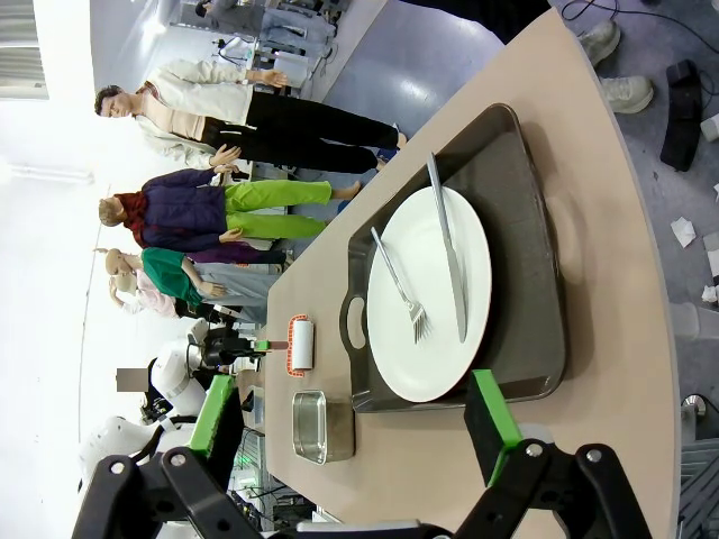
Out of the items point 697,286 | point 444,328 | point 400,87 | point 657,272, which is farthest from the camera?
point 400,87

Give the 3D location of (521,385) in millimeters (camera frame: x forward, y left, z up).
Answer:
(337, -144, -98)

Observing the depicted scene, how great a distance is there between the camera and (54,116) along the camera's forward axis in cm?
310.5

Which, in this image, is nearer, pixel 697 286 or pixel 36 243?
pixel 697 286

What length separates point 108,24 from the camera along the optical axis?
2.61 m

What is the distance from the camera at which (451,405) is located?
0.41 m

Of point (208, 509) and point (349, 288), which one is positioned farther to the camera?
point (349, 288)

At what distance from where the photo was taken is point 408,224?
52.6 centimetres

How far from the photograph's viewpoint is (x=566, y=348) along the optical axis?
11.37 inches

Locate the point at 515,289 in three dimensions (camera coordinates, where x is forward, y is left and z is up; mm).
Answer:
(370, -147, -13)

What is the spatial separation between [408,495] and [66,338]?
170.64 inches

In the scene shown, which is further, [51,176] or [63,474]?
[51,176]

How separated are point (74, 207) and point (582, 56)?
4885 millimetres

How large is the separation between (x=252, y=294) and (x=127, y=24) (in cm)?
292.4

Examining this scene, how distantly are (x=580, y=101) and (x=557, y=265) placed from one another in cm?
15.6

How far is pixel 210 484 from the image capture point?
0.09 m

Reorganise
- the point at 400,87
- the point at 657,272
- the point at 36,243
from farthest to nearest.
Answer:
the point at 36,243
the point at 400,87
the point at 657,272

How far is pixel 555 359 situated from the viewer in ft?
1.02

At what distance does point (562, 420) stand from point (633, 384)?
0.246 feet

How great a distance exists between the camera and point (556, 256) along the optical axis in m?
0.33

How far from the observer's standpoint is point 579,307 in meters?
0.30

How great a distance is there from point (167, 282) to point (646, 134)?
8.461 feet

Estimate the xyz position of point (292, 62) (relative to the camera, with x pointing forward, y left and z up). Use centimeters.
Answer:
(381.7, 72.0, 223.4)
